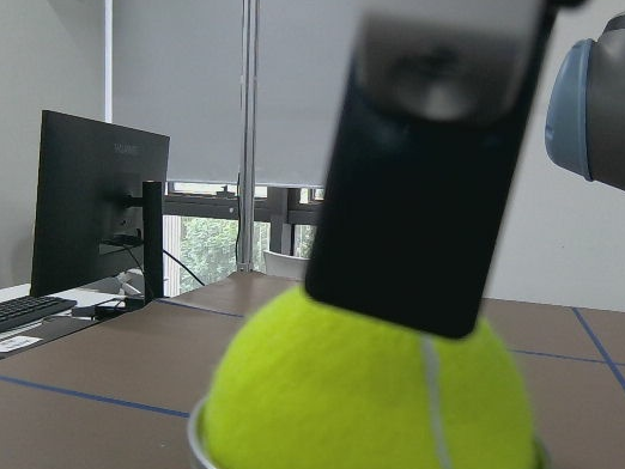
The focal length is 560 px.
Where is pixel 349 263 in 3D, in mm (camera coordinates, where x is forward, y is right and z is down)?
(143, 9, 8)

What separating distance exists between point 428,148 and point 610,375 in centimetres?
79.8

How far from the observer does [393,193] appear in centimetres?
13.9

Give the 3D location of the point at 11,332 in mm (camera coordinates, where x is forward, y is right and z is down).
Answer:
(1202, -645, 209)

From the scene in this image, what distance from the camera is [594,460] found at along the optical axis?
0.542 metres

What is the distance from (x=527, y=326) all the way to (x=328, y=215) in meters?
0.994

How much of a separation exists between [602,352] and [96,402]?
30.16 inches

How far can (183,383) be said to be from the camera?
689 mm

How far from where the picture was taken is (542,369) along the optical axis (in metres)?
0.804

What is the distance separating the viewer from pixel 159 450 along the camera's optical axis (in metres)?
0.525

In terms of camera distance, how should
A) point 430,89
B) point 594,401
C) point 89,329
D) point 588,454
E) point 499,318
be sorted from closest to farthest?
point 430,89 → point 588,454 → point 594,401 → point 89,329 → point 499,318

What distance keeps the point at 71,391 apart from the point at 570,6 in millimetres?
668

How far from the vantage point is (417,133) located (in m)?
0.134

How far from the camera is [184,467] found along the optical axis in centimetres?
49.7

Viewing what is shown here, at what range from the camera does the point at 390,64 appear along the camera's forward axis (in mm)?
129

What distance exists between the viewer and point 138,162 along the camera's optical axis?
125.0 cm

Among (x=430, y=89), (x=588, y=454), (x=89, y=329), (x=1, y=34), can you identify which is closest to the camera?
(x=430, y=89)

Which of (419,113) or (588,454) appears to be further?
(588,454)

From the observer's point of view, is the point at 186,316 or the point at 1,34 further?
the point at 1,34

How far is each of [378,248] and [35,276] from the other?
0.939 metres

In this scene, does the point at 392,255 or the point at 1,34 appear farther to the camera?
the point at 1,34

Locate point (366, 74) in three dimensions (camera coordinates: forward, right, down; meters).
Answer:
(0.132, 0.013, -0.038)
